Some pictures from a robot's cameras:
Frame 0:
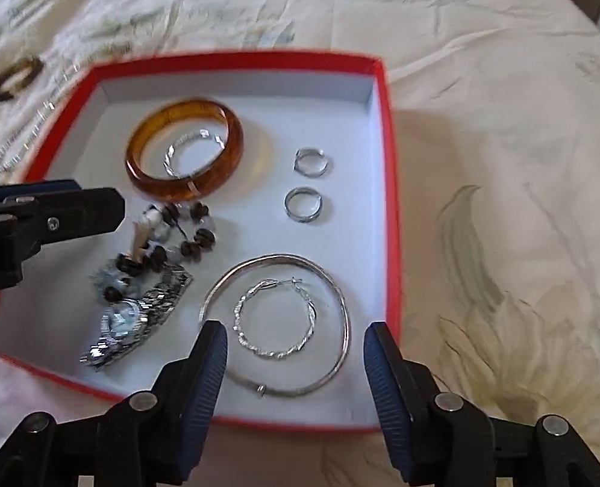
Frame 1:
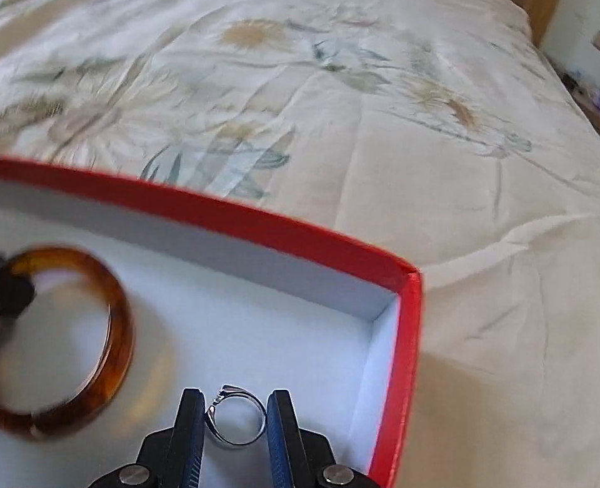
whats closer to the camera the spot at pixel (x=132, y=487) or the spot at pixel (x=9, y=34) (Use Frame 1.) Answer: the spot at pixel (x=132, y=487)
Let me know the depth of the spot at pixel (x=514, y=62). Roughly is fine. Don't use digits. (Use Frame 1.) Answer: sixty centimetres
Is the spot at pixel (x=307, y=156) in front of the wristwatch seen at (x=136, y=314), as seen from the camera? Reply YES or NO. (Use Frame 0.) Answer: NO
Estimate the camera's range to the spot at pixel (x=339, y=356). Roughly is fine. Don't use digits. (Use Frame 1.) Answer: fourteen centimetres
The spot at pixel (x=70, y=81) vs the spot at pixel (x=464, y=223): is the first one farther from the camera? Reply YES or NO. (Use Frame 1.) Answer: YES
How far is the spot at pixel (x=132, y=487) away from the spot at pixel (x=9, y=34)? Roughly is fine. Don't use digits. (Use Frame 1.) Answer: forty-five centimetres
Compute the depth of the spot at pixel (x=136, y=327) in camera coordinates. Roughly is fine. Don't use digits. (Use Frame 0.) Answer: seventeen centimetres
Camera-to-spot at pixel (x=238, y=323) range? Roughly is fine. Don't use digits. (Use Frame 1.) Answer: fourteen centimetres
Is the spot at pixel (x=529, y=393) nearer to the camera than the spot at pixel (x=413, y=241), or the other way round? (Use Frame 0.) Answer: the spot at pixel (x=529, y=393)
